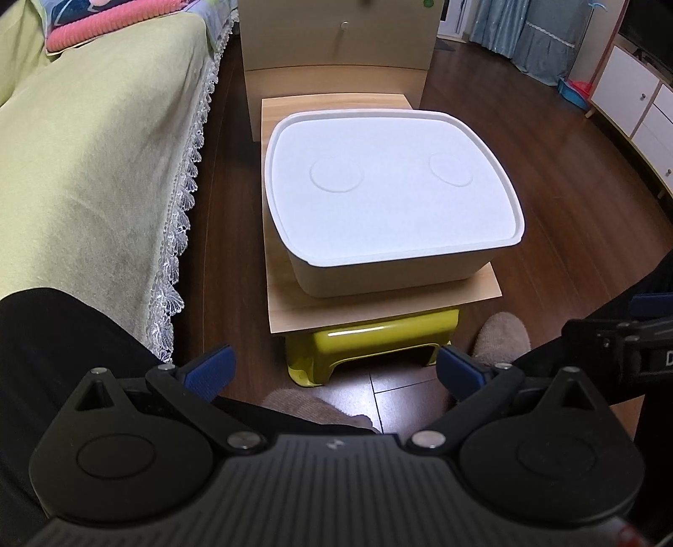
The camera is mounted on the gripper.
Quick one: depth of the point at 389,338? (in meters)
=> 0.391 m
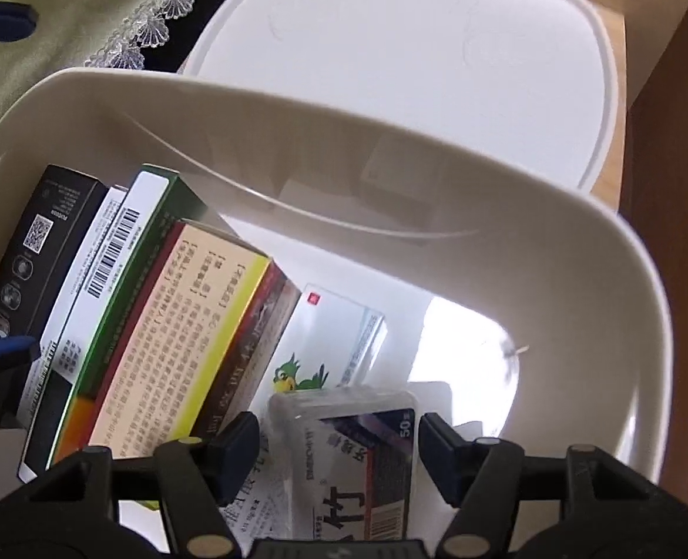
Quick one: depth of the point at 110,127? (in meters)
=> 0.175 m
